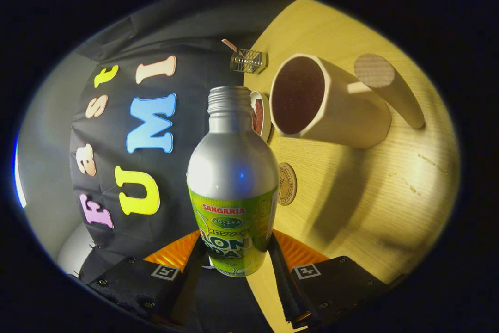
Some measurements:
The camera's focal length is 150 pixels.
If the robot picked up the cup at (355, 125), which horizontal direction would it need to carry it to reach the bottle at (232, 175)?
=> left
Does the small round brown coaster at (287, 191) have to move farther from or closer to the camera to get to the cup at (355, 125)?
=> closer
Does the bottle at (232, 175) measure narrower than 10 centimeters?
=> yes
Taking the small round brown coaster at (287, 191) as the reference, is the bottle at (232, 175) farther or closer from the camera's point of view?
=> closer
